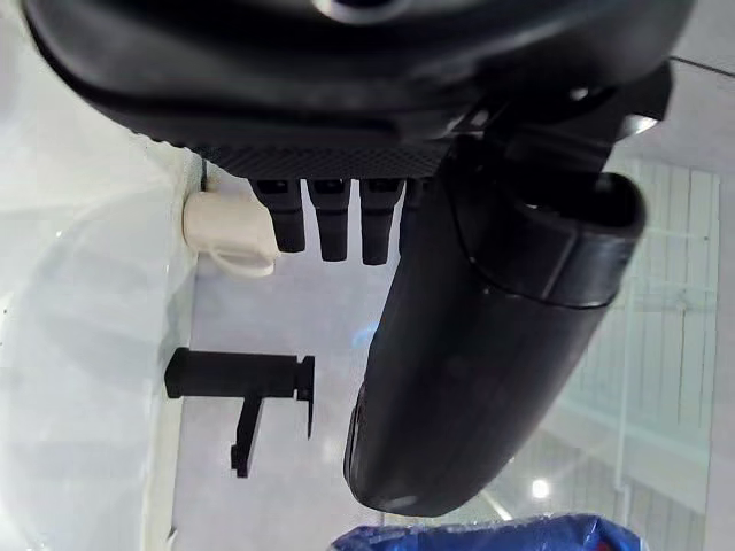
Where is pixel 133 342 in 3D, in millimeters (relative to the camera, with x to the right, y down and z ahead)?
(-280, 57, 392)

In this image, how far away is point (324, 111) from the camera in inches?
1.91

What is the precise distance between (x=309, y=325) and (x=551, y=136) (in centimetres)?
51.8

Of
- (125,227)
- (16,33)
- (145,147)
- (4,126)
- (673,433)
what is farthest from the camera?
(673,433)

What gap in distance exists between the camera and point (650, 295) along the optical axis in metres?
0.656

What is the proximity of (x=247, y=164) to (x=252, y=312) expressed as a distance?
0.482m

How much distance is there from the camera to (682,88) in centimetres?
66.8

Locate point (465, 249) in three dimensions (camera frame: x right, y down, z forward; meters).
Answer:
(0.011, -0.006, 0.046)

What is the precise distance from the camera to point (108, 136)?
11.10 inches

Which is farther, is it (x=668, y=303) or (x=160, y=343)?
(x=668, y=303)

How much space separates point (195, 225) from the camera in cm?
43.8

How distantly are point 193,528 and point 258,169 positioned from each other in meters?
0.599

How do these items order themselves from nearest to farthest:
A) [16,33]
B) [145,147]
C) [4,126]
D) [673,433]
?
1. [16,33]
2. [4,126]
3. [145,147]
4. [673,433]

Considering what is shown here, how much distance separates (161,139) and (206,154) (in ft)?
0.040

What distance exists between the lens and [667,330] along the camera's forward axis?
661mm

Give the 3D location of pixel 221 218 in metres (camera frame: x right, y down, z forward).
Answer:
(-0.208, -0.093, 0.446)

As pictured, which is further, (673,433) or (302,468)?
(673,433)

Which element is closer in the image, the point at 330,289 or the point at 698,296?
the point at 330,289

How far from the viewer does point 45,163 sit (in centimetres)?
27.3

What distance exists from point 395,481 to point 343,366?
1.613ft

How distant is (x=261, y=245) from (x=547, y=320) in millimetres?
452

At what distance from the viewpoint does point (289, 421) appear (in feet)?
1.729

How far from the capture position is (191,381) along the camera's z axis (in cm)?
43.8
